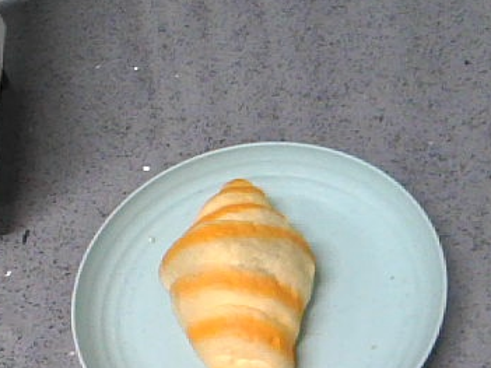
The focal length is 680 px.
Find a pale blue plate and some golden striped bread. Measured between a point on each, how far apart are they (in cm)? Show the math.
Pale blue plate: pixel (372, 323), depth ~ 36.2 cm
Golden striped bread: pixel (239, 272), depth ~ 34.7 cm
Offset across the image ~ 7.6 cm
Depth offset = 36.2 - 34.7 = 1.5 cm
Straight-line distance = sqrt(offset across the image**2 + depth offset**2) = sqrt(7.6**2 + 1.5**2) = 7.7 cm
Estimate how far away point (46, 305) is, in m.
0.422
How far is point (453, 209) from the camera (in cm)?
39.7
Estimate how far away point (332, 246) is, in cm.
39.5
